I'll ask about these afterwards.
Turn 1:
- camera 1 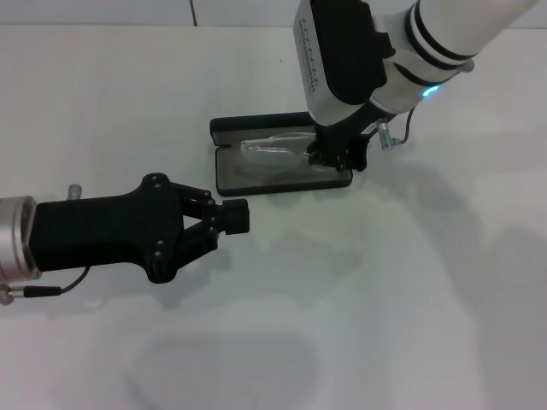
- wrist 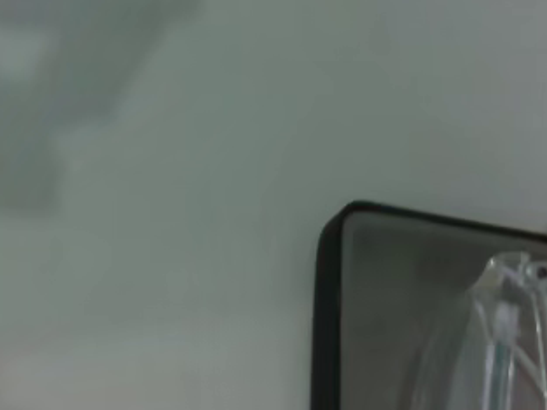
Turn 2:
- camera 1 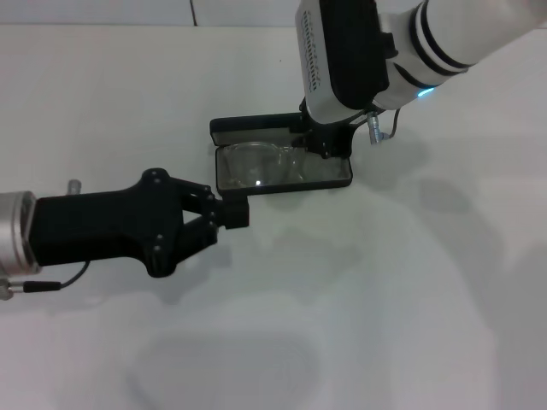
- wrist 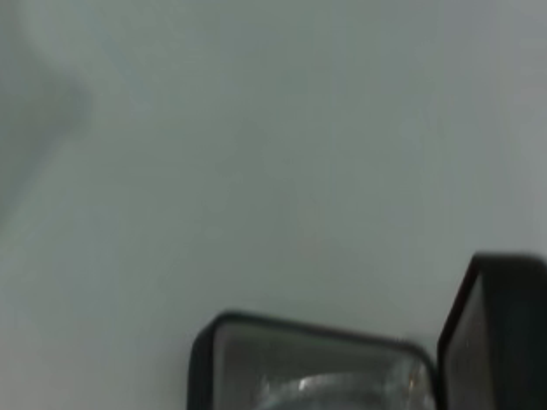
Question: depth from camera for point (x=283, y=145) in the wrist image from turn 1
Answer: Roughly 274 mm from the viewpoint.

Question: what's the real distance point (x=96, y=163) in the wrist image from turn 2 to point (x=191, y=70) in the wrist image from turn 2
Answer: Approximately 46 mm.

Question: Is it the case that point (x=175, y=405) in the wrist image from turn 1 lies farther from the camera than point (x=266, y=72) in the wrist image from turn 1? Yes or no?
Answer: No.

